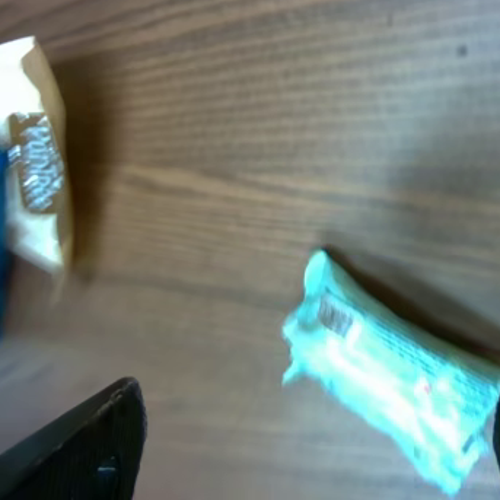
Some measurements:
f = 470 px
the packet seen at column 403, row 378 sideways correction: Right by 4.3 cm.
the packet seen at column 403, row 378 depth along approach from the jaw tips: 11.4 cm.
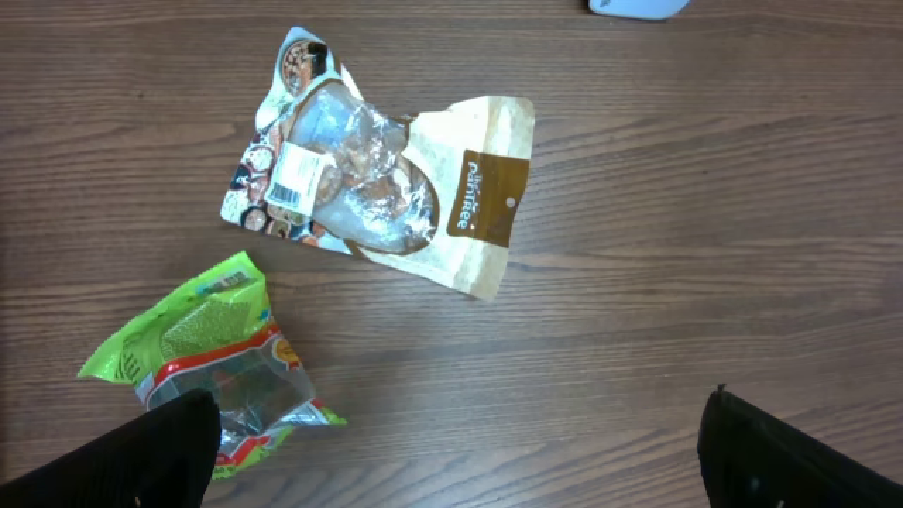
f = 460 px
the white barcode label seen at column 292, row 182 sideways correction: Left by 12.0 cm.
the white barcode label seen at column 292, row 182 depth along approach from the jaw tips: 26.0 cm.
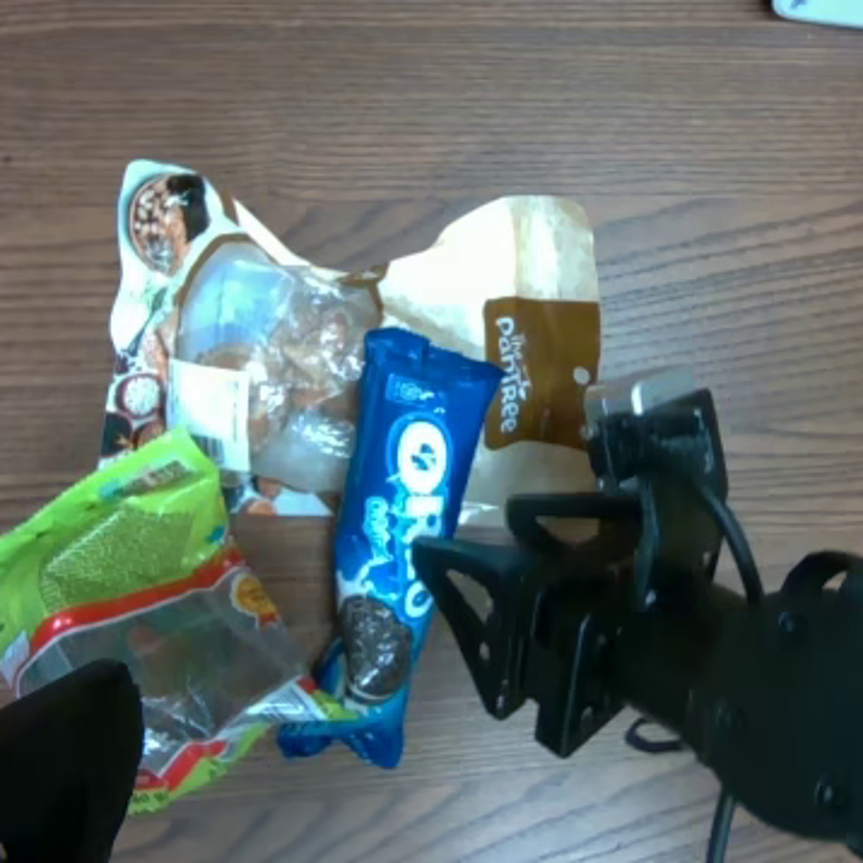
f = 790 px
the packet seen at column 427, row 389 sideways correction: Left by 4.7 cm.
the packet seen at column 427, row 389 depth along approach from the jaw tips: 23.2 cm.
